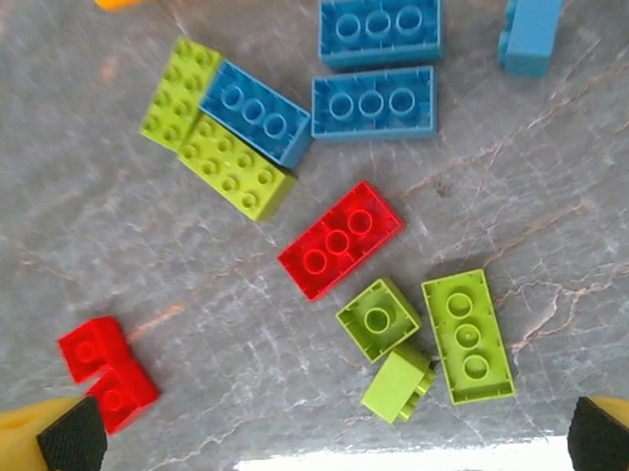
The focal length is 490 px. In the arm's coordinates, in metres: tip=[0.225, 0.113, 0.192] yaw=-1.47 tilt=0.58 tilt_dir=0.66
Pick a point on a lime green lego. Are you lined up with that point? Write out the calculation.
Lime green lego: at (457, 298)
Going straight down, the gripper lands at: (444, 312)
Error right in the image ≈ 0.007 m
Error up in the image ≈ 0.007 m
Image right, in the arm's axes = (cos(yaw), sin(yaw)) = (cos(-1.47), sin(-1.47)) = (0.101, -0.995)
Image up, in the arm's axes = (-sin(yaw), cos(yaw)) = (0.995, 0.101)
Move = error right · image right + error up · image up = 0.007 · (0.101, -0.995) + 0.007 · (0.995, 0.101) = (0.008, -0.006) m
Goal = tip + move = (0.225, 0.113) + (0.008, -0.006) = (0.233, 0.107) m
Length of the move = √(0.008² + (-0.006)²) = 0.010 m
Lined up (within 0.02 m)? 0.010 < 0.02, so yes
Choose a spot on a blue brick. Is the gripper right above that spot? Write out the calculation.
Blue brick: at (394, 26)
Going straight down, the gripper lands at: (444, 312)
Error right in the image ≈ -0.022 m
Error up in the image ≈ 0.149 m
Image right, in the arm's axes = (cos(yaw), sin(yaw)) = (cos(-1.47), sin(-1.47)) = (0.101, -0.995)
Image up, in the arm's axes = (-sin(yaw), cos(yaw)) = (0.995, 0.101)
Move = error right · image right + error up · image up = -0.022 · (0.101, -0.995) + 0.149 · (0.995, 0.101) = (0.146, 0.037) m
Goal = tip + move = (0.225, 0.113) + (0.146, 0.037) = (0.371, 0.150) m
Length of the move = √(0.146² + 0.037²) = 0.151 m
Lined up (within 0.02 m)? 0.151 ≥ 0.02, so no
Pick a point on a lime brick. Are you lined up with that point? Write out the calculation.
Lime brick: at (216, 154)
Going straight down, the gripper lands at: (444, 312)
Error right in the image ≈ -0.127 m
Error up in the image ≈ 0.088 m
Image right, in the arm's axes = (cos(yaw), sin(yaw)) = (cos(-1.47), sin(-1.47)) = (0.101, -0.995)
Image up, in the arm's axes = (-sin(yaw), cos(yaw)) = (0.995, 0.101)
Move = error right · image right + error up · image up = -0.127 · (0.101, -0.995) + 0.088 · (0.995, 0.101) = (0.075, 0.135) m
Goal = tip + move = (0.225, 0.113) + (0.075, 0.135) = (0.300, 0.248) m
Length of the move = √(0.075² + 0.135²) = 0.154 m
Lined up (within 0.02 m)? 0.154 ≥ 0.02, so no
